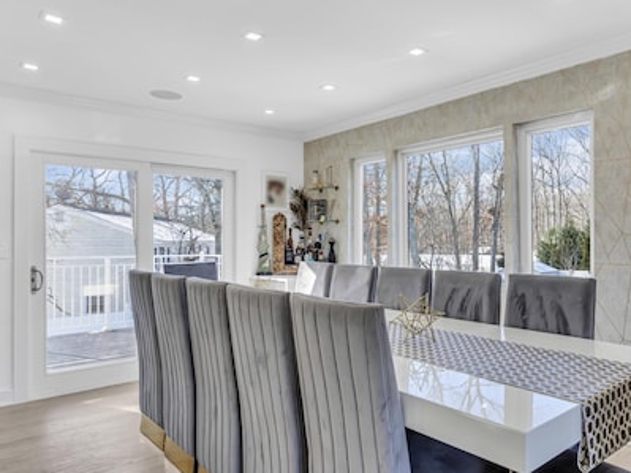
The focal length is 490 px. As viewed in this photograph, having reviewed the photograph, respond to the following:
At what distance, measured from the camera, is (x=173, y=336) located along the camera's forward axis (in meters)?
2.60

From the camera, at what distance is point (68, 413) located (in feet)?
12.4

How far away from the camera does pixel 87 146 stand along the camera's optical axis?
440cm

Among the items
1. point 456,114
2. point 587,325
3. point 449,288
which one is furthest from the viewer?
point 456,114

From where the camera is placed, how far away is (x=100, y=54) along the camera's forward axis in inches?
132

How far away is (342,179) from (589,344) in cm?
346

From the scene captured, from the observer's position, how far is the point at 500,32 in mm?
2765

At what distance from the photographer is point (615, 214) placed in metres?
2.81

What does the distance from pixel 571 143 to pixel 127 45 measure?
9.62 ft

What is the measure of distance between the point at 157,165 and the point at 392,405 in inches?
156

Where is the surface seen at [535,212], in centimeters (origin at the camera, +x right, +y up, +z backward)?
(160, 17, -339)

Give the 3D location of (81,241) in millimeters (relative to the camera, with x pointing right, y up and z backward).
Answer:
(-1945, -41, -4445)

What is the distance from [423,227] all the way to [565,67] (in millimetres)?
1777

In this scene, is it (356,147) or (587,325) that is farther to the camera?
(356,147)

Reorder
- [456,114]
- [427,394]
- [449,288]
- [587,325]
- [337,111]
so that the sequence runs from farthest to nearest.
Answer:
[337,111], [456,114], [449,288], [587,325], [427,394]

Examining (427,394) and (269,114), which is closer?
(427,394)

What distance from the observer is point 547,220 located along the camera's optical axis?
330cm

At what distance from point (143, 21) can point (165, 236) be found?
2.37m

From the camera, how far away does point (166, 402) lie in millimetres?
2856

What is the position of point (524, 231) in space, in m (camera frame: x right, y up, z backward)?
(1.53, 0.04, -3.42)

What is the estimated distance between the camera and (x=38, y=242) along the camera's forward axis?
4233mm

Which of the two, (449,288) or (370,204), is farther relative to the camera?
(370,204)

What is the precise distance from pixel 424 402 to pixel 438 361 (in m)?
0.46
